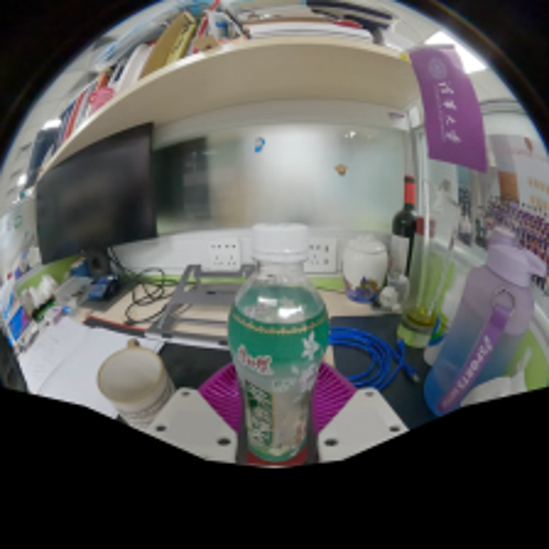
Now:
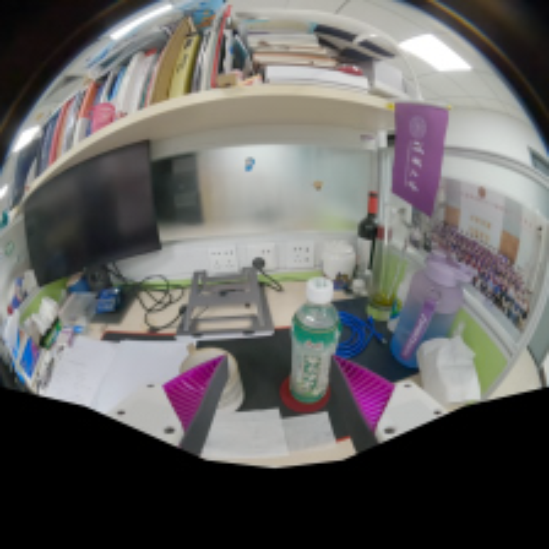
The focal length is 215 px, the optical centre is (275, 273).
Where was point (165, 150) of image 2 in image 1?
[168, 135]
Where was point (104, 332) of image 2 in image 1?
[87, 316]
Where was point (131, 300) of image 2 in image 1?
[125, 291]
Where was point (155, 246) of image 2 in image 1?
[151, 233]
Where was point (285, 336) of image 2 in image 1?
hidden
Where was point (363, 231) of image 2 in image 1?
[399, 228]
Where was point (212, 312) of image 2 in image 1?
[194, 313]
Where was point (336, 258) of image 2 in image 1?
[362, 258]
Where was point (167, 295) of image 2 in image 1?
[160, 290]
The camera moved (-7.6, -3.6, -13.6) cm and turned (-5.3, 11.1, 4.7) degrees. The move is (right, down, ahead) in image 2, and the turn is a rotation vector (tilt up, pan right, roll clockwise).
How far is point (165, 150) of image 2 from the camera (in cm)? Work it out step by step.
Same point in image 1: (168, 135)
Lens distortion: too large to triangulate
Depth: about 46.9 cm
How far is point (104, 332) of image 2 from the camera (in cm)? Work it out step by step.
Same point in image 1: (87, 316)
Lens distortion: too large to triangulate
Depth: about 43.3 cm
